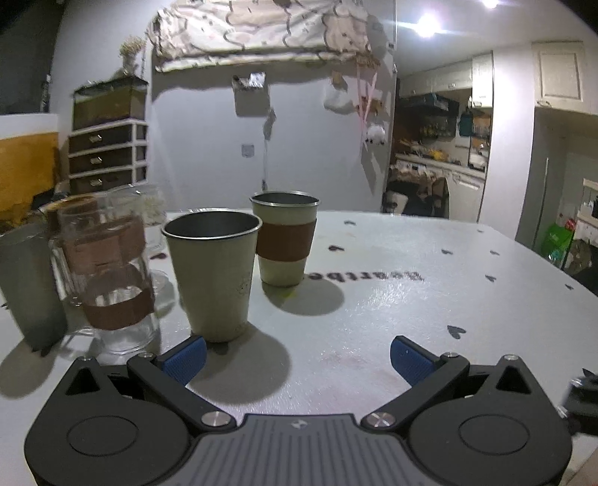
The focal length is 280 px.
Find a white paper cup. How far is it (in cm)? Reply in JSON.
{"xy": [287, 215], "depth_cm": 28.7}
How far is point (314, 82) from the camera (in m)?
1.01
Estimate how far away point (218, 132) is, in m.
1.06
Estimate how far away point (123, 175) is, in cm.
87.5
